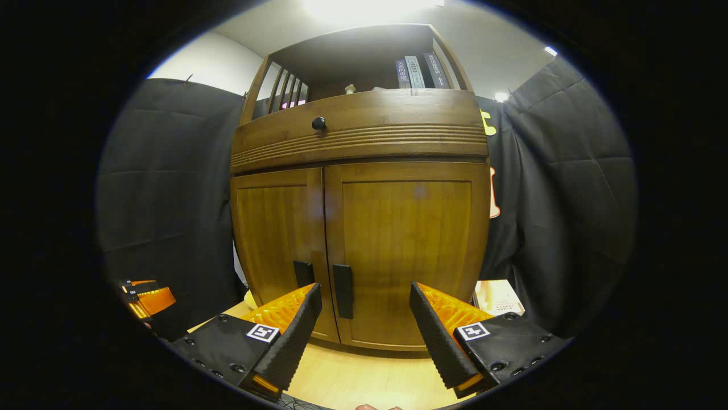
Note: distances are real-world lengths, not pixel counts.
Operator: How far from the point at <292, 139> is the point at <244, 147>? Round it.
Robot: 6 inches.
Operator: What's the distance from my viewpoint to the shoe cabinet at <364, 228>? Round it.
Robot: 11 inches.
Operator: Which one is closer to the lens, the point at <244, 147> or the point at <339, 198>, in this image?
Robot: The point at <339, 198>.
Operator: Order the point at <247, 131> and the point at <456, 254> by distance to the camera: which is closest?
Robot: The point at <456, 254>.
